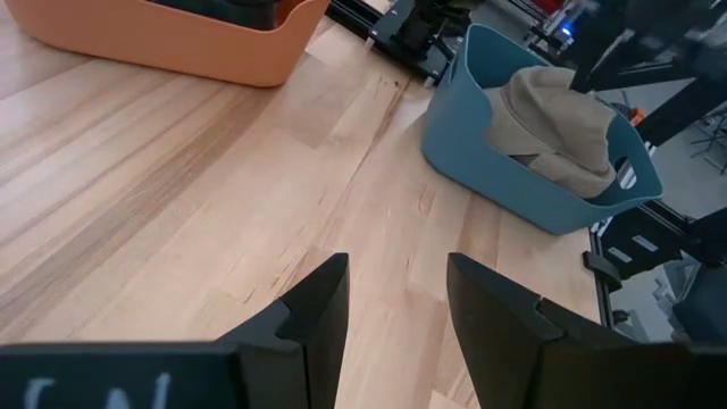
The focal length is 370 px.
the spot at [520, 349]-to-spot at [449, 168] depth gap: 37.3 centimeters
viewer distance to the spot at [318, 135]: 40.0 centimeters
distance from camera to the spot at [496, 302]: 7.3 centimeters
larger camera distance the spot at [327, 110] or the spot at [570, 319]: the spot at [327, 110]
